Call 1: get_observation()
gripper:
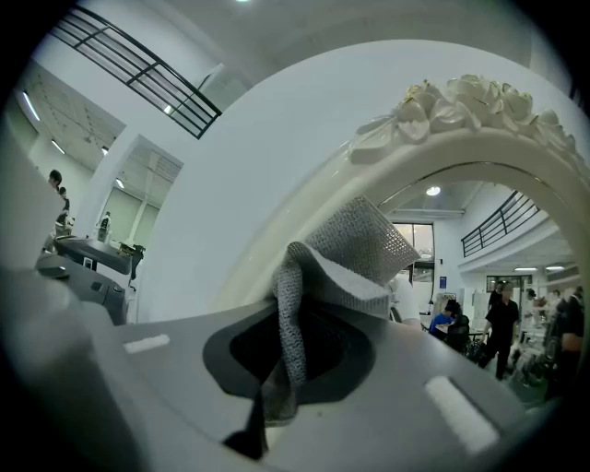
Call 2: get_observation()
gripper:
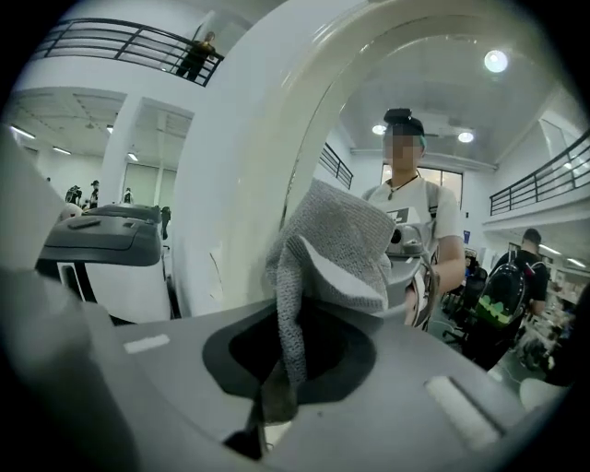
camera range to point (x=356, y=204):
10 cm.
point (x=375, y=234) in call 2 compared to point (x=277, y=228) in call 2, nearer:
Point (x=375, y=234) in call 2.
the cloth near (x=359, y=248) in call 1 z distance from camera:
10 cm.
